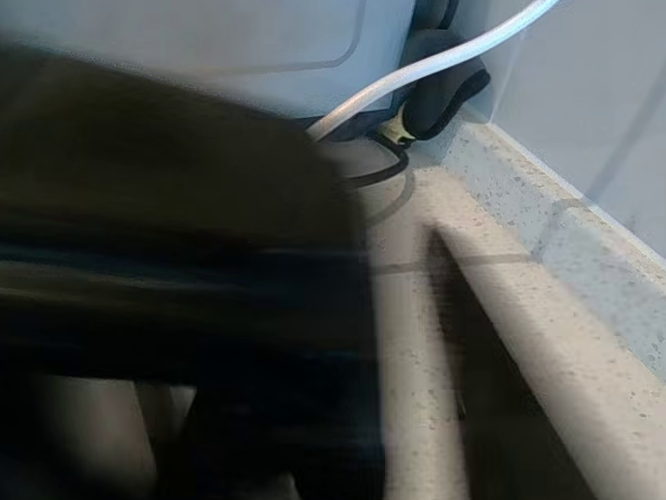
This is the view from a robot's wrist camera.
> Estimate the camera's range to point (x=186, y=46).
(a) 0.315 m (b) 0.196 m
a
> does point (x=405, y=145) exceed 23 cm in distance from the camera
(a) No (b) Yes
b
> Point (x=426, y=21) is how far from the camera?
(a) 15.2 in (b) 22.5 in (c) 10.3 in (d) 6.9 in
a
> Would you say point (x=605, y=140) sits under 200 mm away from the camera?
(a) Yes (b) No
b
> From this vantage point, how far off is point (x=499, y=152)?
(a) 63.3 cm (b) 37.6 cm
b
